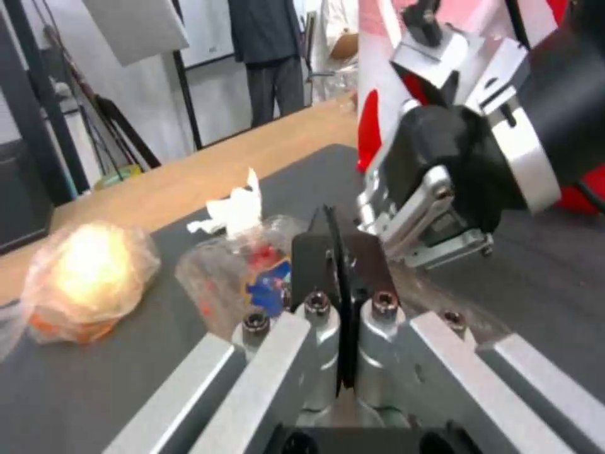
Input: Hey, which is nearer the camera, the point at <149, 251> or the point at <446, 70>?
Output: The point at <446, 70>.
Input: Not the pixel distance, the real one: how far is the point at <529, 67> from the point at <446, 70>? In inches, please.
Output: About 1.4 inches.
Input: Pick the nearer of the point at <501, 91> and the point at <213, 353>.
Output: The point at <213, 353>.
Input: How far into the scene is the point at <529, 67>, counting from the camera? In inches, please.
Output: About 4.6 inches.
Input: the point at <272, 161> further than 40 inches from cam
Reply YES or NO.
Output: NO.
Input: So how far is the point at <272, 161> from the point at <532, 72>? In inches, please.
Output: About 16.3 inches.
